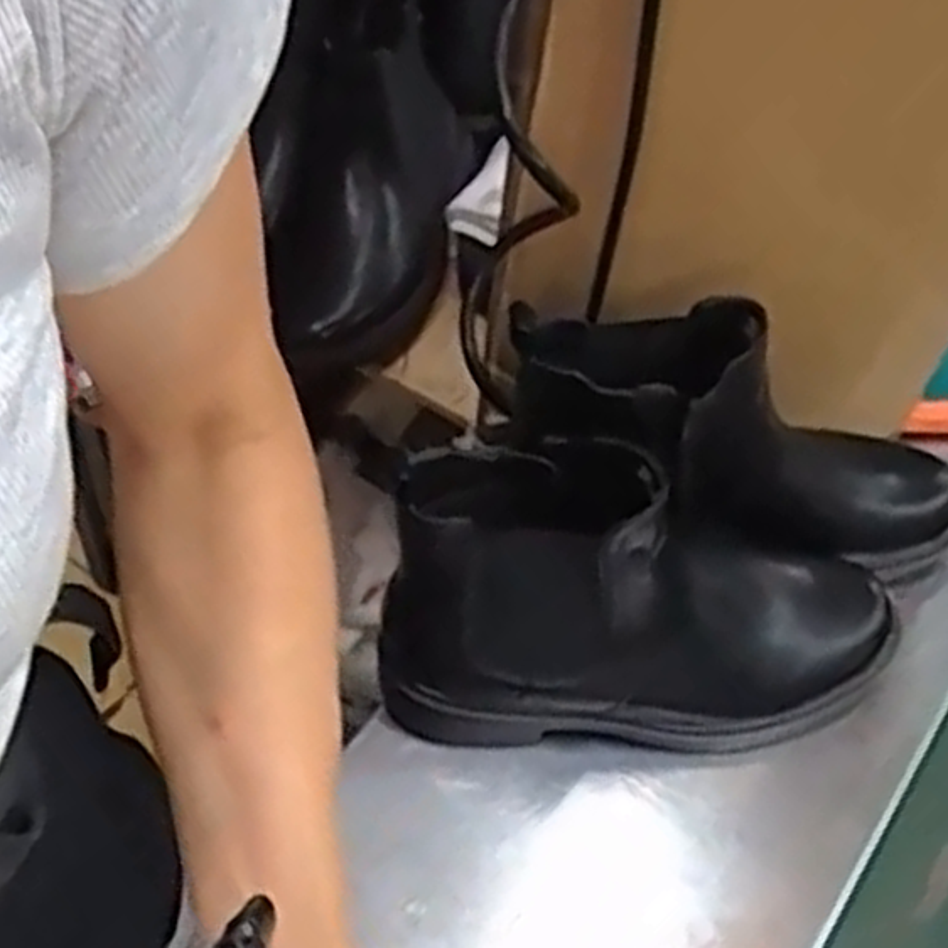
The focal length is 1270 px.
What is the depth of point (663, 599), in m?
0.54
